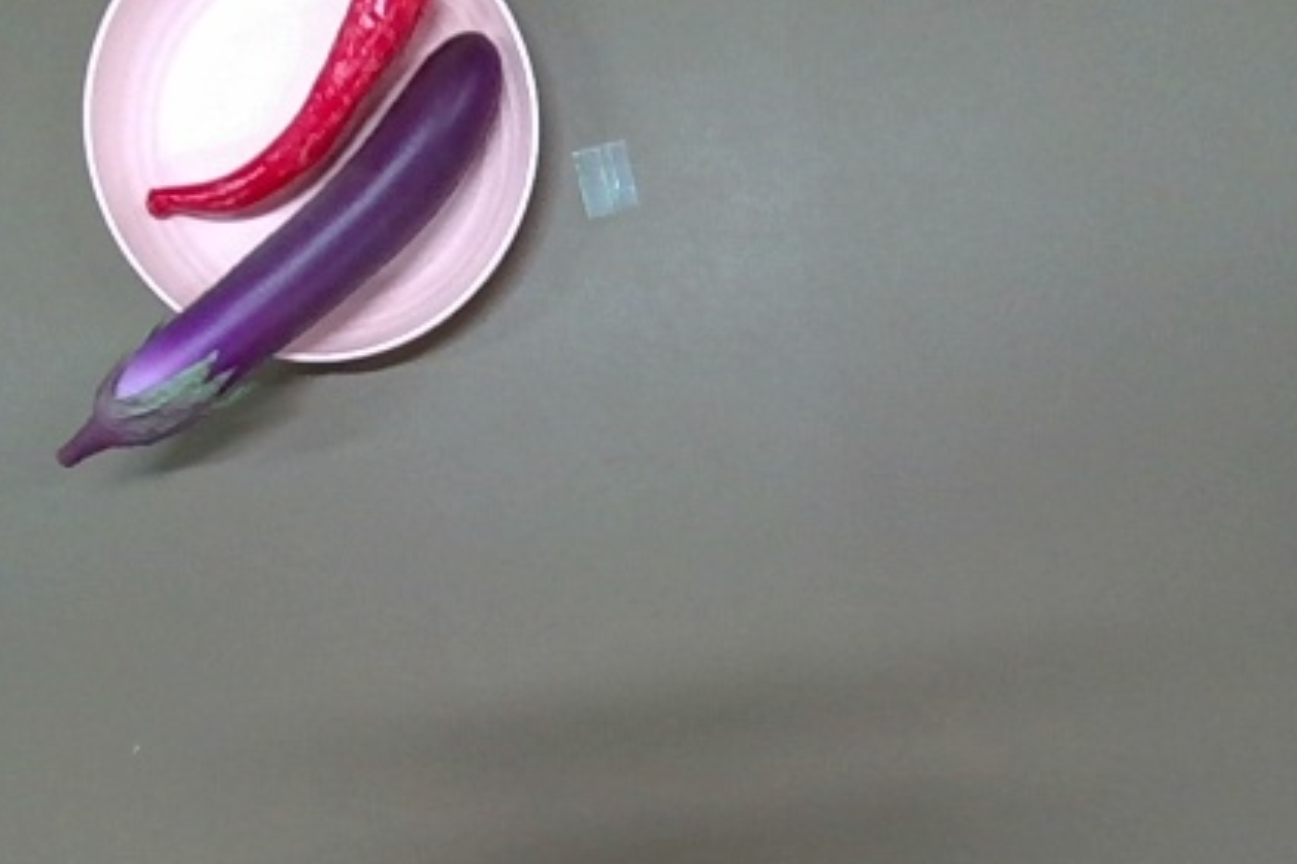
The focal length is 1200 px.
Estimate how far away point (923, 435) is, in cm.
54.6
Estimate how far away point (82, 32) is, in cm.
53.5
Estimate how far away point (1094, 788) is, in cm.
56.6
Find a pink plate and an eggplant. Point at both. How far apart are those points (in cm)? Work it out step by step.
Pink plate: at (221, 29), depth ~ 52.5 cm
Eggplant: at (385, 193), depth ~ 49.3 cm
Gap in the image plane ~ 11.6 cm
Depth gap = 52.5 - 49.3 = 3.2 cm
Straight-line distance = sqrt(gap in the image plane**2 + depth gap**2) = sqrt(11.6**2 + 3.2**2) = 12.0 cm
